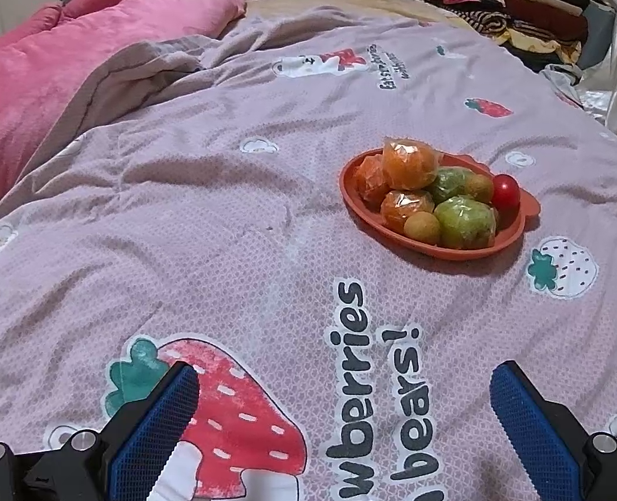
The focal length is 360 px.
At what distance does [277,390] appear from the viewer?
0.18 m

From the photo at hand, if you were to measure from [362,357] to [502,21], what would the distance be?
174.9 cm

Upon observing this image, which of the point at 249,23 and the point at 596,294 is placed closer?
the point at 596,294

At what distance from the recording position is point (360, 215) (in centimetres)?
26.1

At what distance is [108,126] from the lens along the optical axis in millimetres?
341

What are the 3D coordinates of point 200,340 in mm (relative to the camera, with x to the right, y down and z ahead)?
(-62, 51, 197)

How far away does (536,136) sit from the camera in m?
0.36

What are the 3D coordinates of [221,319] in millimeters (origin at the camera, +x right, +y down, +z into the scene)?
(-52, 40, 206)

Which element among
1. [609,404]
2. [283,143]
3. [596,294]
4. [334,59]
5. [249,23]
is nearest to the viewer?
[609,404]

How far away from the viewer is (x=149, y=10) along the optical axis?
502 millimetres

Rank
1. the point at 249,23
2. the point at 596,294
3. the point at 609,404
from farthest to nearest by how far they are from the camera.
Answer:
the point at 249,23 → the point at 596,294 → the point at 609,404

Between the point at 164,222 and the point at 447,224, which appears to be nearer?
the point at 447,224

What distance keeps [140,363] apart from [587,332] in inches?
11.47

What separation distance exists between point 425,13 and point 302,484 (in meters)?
1.47

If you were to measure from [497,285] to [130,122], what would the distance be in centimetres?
39.8

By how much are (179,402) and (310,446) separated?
8.8 centimetres

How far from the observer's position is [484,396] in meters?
0.17

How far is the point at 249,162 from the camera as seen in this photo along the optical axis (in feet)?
0.97

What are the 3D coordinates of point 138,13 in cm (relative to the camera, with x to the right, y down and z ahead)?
(-30.5, -41.2, 48.2)

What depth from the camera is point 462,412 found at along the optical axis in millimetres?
168

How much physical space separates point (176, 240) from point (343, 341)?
138 millimetres

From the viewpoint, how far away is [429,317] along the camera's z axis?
215mm

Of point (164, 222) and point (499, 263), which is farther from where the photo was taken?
point (164, 222)
